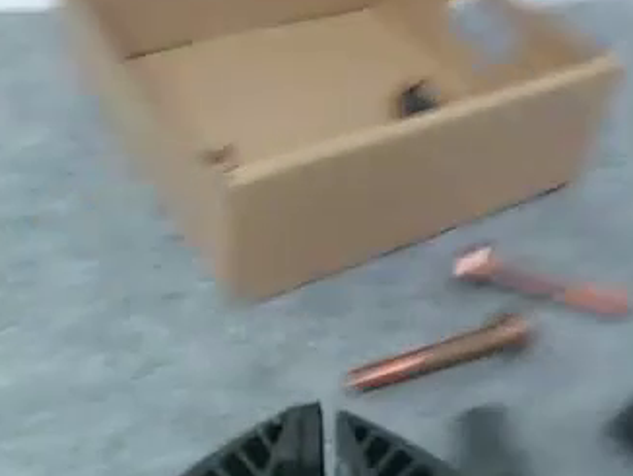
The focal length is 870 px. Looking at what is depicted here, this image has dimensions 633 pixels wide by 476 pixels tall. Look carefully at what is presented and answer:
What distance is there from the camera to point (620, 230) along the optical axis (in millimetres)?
396

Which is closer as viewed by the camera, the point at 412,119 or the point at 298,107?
the point at 412,119

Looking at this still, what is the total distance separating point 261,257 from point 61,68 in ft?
0.629

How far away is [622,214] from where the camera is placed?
405 millimetres

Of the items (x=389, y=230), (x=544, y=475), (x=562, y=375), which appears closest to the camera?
(x=544, y=475)

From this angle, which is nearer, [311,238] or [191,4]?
[311,238]

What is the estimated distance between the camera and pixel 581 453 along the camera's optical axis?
1.000 ft

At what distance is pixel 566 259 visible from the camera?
38.0 centimetres

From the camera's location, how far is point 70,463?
29.2 centimetres

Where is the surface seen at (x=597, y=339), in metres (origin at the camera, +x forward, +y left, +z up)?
(0.346, -0.113, -0.041)

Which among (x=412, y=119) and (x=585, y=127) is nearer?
(x=412, y=119)

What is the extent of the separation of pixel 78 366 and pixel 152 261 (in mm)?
58

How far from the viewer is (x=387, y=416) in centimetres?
31.2

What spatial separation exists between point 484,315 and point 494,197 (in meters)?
0.063

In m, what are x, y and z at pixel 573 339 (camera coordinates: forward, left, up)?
(0.345, -0.103, -0.041)

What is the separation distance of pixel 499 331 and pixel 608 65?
0.130 metres

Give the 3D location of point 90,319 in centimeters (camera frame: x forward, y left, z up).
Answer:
(33.8, 8.6, -3.1)

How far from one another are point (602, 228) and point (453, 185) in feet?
0.271

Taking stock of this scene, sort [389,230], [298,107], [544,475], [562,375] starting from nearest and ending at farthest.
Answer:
[544,475]
[562,375]
[389,230]
[298,107]

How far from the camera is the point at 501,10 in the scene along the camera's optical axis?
1.441 feet

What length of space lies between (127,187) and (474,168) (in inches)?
6.03

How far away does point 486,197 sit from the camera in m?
0.386

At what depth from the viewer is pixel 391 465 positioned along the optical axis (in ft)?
0.365
